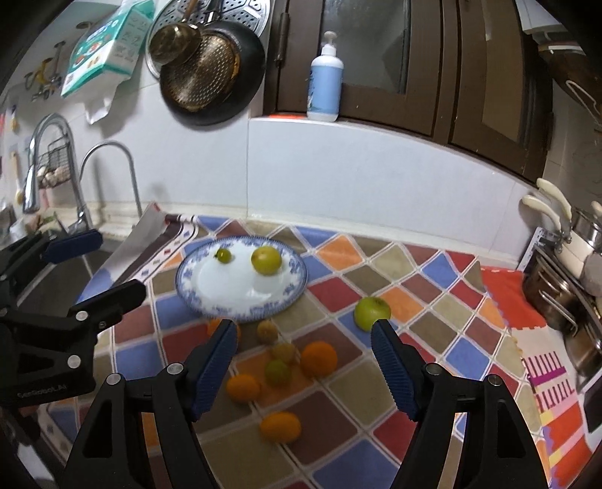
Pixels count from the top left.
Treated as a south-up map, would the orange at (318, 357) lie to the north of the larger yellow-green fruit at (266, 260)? Yes.
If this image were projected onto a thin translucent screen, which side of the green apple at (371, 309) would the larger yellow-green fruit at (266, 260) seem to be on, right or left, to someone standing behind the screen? Right.
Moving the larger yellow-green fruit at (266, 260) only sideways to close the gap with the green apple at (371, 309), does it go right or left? Right.
